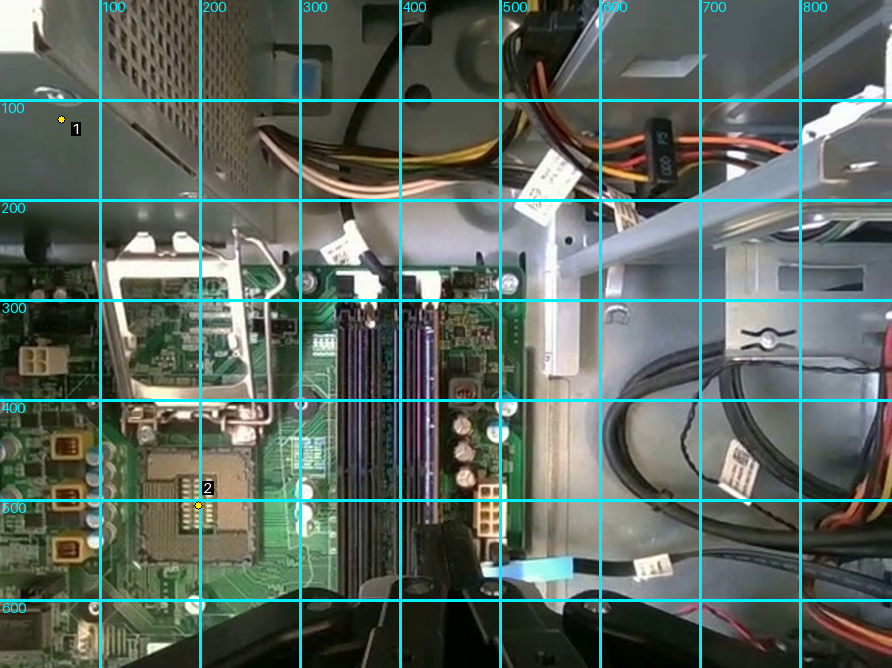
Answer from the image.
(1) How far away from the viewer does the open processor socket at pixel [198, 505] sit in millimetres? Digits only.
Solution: 221
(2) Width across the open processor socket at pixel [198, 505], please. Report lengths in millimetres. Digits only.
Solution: 40
